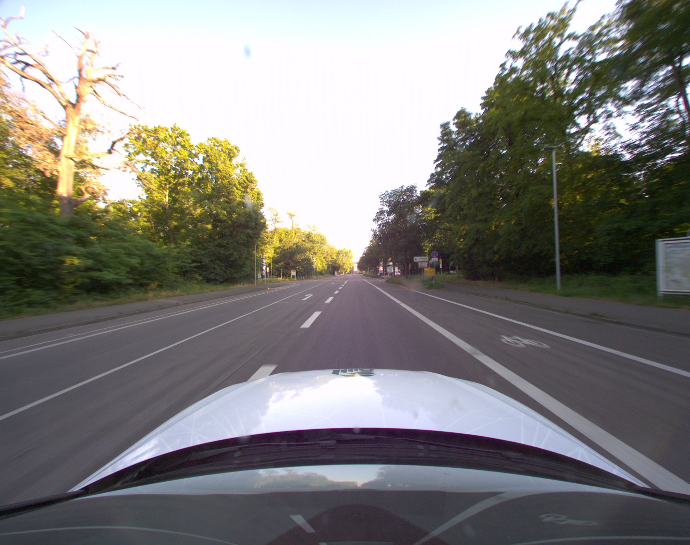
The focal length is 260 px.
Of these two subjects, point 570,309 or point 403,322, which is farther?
point 570,309

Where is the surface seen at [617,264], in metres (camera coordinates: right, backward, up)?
(19.17, -18.45, 0.46)

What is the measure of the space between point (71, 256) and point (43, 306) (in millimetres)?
3173

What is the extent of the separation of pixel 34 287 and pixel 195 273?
644 inches

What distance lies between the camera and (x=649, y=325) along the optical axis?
712 centimetres

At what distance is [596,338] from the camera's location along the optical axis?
6114 mm

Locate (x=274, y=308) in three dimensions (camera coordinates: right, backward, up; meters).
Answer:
(-3.49, -12.03, -1.73)

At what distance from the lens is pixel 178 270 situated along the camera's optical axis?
27.3 meters

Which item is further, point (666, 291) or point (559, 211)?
point (559, 211)

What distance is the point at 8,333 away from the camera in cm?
846

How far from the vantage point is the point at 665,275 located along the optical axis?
9.85 m

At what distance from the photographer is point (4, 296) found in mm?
11734

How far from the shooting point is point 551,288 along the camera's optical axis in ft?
50.7

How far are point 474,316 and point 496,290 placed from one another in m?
10.9

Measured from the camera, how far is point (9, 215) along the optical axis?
12568mm

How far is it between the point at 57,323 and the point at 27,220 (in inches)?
279

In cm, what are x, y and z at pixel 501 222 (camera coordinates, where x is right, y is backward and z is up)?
(1270, -2166, 400)

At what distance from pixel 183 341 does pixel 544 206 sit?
21233mm

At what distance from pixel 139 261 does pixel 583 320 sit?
25.6 meters

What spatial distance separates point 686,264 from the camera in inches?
370

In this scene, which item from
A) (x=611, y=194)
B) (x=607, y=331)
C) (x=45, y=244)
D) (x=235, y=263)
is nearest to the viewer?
(x=607, y=331)

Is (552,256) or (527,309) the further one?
(552,256)

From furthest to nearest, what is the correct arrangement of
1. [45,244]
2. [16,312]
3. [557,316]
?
1. [45,244]
2. [16,312]
3. [557,316]
